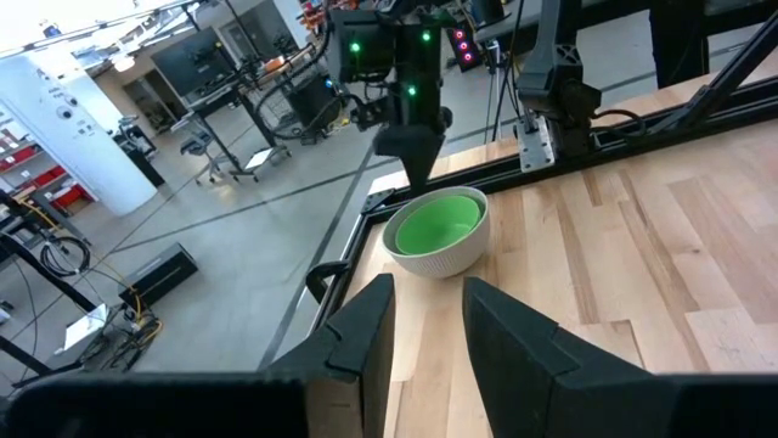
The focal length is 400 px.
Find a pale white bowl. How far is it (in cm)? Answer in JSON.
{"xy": [441, 263], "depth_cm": 47.9}
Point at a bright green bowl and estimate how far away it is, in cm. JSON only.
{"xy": [444, 219], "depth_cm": 57.5}
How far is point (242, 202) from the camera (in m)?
4.27
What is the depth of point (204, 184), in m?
5.40
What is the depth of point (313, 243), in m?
2.83
